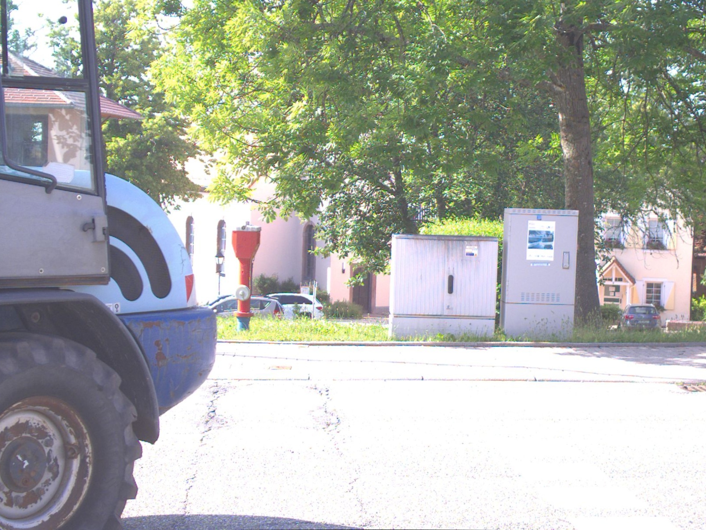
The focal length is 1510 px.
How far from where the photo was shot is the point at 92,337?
6484 millimetres

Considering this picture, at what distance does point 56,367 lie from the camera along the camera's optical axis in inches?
230

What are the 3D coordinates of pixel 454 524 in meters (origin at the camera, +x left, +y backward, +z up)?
(-0.51, -7.61, -1.30)

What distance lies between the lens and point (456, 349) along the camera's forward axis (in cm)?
1546

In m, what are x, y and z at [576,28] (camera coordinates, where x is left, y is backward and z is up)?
(-2.76, -18.63, 2.89)

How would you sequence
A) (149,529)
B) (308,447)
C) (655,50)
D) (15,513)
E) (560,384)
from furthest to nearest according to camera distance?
1. (655,50)
2. (560,384)
3. (308,447)
4. (149,529)
5. (15,513)

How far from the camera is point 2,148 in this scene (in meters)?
5.87

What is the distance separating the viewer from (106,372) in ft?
20.0

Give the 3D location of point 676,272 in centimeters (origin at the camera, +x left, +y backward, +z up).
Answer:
(-1702, -7958, -40)

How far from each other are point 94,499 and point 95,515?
75mm

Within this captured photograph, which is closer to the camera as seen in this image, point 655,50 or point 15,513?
point 15,513

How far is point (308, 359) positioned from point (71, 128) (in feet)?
28.5

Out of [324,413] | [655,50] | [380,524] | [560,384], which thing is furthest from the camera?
[655,50]

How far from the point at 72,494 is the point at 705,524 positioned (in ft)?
10.7

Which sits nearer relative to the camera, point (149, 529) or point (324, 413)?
point (149, 529)

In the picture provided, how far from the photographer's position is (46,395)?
5883mm

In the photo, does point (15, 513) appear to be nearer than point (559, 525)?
Yes

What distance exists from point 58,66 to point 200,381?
4.82 ft

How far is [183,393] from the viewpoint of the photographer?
20.8 feet

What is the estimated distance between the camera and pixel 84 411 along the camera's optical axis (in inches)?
239

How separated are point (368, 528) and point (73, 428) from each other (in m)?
1.95

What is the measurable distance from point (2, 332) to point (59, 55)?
1.13 m

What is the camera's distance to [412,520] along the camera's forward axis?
7.67 m
